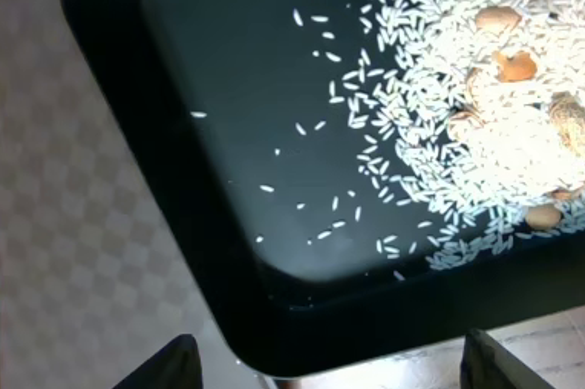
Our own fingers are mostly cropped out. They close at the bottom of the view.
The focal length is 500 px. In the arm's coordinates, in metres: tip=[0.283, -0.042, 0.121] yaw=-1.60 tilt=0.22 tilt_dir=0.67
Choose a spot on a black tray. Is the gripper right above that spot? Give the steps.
Black tray: at (201, 48)
Where the gripper would land: (364, 196)
Error right in the picture ≈ -0.072 m
Error up in the picture ≈ 0.063 m
Picture right, in the arm's axes = (cos(yaw), sin(yaw)) = (cos(-1.60), sin(-1.60)) = (-0.029, -1.000)
Picture up, in the arm's axes = (-sin(yaw), cos(yaw)) = (1.000, -0.029)
Move = error right × picture right + error up × picture up = -0.072 × (-0.029, -1.000) + 0.063 × (1.000, -0.029) = (0.065, 0.070) m
Goal = tip + move = (0.283, -0.042) + (0.065, 0.070) = (0.348, 0.028) m
Distance to move = √(0.065² + 0.070²) = 0.096 m
Lined up (within 0.02 m)? 0.096 ≥ 0.02, so no
